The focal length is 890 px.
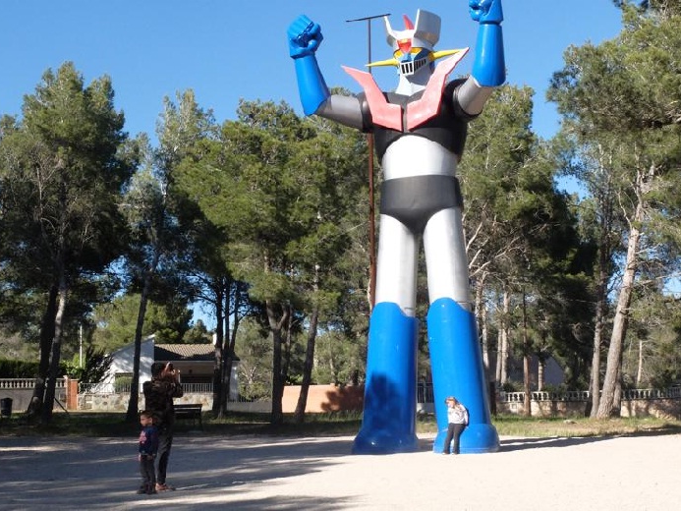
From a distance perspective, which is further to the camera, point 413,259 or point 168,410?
point 413,259

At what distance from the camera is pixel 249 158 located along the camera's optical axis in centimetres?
2597

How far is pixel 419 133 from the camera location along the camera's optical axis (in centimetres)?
1448

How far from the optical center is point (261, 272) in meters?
25.4

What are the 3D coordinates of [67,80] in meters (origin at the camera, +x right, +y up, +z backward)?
(-8.04, 5.16, -26.20)

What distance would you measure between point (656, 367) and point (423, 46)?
1533 inches

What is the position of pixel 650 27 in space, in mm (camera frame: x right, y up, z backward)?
(6149, 4539, -17815)

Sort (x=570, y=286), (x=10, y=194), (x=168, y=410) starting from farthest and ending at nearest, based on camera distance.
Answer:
(x=570, y=286)
(x=10, y=194)
(x=168, y=410)

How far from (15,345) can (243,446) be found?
6431 centimetres

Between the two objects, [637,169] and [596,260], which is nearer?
[637,169]

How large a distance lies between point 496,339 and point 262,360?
1900cm

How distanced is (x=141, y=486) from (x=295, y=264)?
17363 millimetres

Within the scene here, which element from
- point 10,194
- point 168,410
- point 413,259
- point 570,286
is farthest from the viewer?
point 570,286

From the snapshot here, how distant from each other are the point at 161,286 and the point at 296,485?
20.5 m

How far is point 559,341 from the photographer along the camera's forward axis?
36.2 m

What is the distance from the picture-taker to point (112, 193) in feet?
86.4

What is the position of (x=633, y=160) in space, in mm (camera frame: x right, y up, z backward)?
(8142, 2637, -24930)

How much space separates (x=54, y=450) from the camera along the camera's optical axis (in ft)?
58.5

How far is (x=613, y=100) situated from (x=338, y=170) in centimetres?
1103

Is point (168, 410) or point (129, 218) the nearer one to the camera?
point (168, 410)

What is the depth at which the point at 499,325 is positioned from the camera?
35.9 m

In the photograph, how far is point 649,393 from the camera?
3576cm

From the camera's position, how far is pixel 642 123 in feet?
54.4
